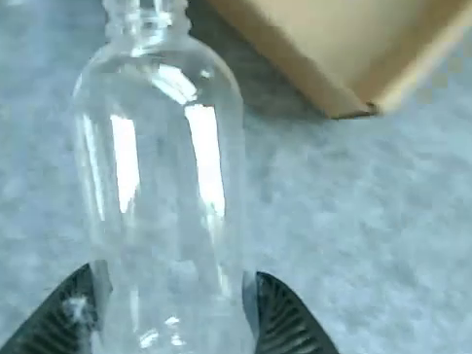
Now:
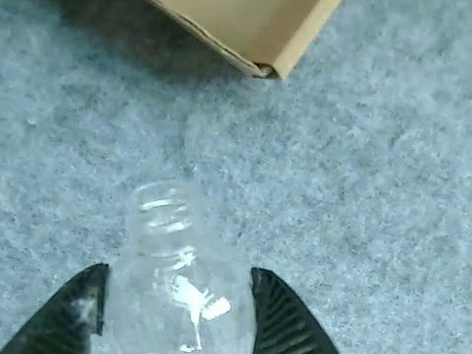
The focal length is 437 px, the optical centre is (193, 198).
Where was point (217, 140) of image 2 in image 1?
[295, 172]
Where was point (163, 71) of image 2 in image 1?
[259, 111]
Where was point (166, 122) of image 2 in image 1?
[255, 153]
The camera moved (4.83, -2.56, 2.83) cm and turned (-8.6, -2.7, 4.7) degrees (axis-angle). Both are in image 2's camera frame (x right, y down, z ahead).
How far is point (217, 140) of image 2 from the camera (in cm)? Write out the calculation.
Match in image 1: (295, 172)
Lens distortion: small
Without the rotation = (295, 172) rotated by (8.6, 2.7, -4.7) degrees = (314, 95)
Parallax in x = 314 − 217 = 97 px
Pixels from centre = 314 − 193 = 121 px
Depth = (focal length × move right − pixels from centre × move ahead) / parallax = (437 × 4.83 − 121 × 2.83) / 97 = (2110.71 − 342.43) / 97 = 1768.28 / 97 = 18.2 cm
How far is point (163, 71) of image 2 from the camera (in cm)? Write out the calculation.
Match in image 1: (259, 111)
Lens distortion: small
Without the rotation = (259, 111) rotated by (8.6, 2.7, -4.7) degrees = (273, 33)
Parallax in x = 273 − 163 = 110 px
Pixels from centre = 273 − 193 = 80 px
Depth = (focal length × move right − pixels from centre × move ahead) / parallax = (437 × 4.83 − 80 × 2.83) / 110 = (2110.71 − 226.4) / 110 = 1884.31 / 110 = 17.1 cm
